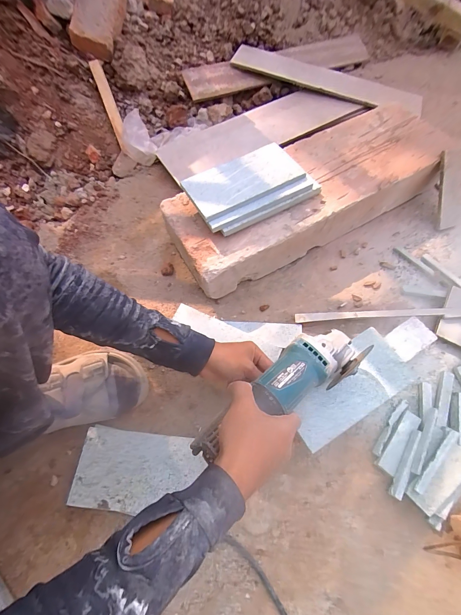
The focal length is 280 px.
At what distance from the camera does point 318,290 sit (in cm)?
55.8

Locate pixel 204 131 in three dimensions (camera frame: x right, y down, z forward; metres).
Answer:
(-0.070, -0.481, 0.771)

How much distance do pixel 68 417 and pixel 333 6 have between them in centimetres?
139.0

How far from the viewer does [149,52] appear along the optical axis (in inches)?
31.25

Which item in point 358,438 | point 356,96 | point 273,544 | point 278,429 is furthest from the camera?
point 356,96

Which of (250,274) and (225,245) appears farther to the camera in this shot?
(250,274)

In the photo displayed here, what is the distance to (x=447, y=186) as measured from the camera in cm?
58.5

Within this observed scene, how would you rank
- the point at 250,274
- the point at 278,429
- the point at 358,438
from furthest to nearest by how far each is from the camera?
the point at 250,274, the point at 358,438, the point at 278,429

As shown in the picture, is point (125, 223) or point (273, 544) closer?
point (273, 544)

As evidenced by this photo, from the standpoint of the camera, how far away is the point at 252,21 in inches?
33.52

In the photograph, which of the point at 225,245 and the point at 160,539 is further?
the point at 225,245

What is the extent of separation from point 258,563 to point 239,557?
0.087 feet

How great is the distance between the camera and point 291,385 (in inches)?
13.34

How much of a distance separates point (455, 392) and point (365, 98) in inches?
31.79

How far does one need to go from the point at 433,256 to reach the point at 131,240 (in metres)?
0.65

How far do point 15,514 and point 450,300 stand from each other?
2.565 ft

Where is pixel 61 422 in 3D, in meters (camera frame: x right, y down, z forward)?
(-0.247, 0.168, 0.411)

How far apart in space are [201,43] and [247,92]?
19.9cm

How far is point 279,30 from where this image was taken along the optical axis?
885mm

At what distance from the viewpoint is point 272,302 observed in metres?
0.55

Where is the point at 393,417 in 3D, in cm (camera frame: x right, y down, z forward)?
(26.0, 17.5, 45.0)

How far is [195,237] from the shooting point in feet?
1.64

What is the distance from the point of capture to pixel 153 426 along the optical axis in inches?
17.96
